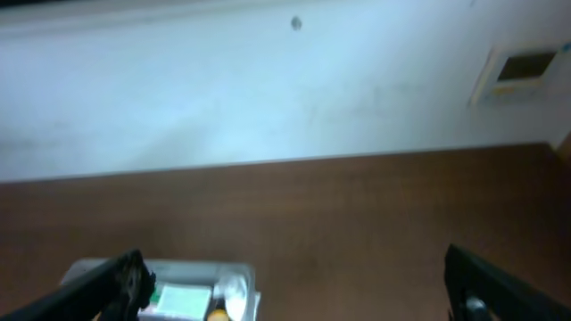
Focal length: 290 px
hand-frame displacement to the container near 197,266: Left 14.0 cm, then down 27.9 cm, then forward 28.0 cm.
